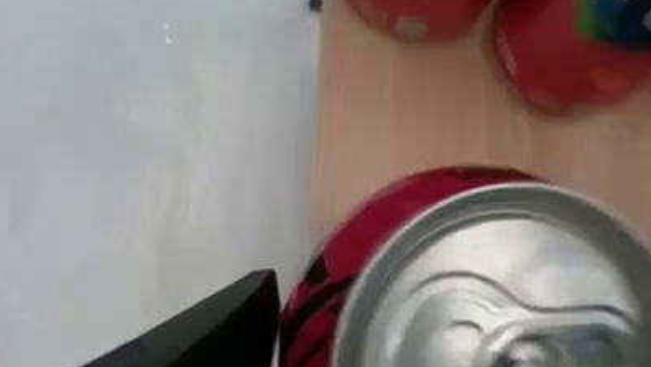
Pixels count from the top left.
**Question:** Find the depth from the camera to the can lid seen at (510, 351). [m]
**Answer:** 0.069 metres, roughly.

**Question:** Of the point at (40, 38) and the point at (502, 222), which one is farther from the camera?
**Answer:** The point at (40, 38) is the farther one.

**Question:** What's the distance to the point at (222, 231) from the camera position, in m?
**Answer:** Somewhere near 0.331 metres.

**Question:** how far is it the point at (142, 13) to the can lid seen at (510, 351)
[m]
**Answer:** I'd say 0.337 metres.

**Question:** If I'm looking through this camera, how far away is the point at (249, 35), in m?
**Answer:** Around 0.354 metres.

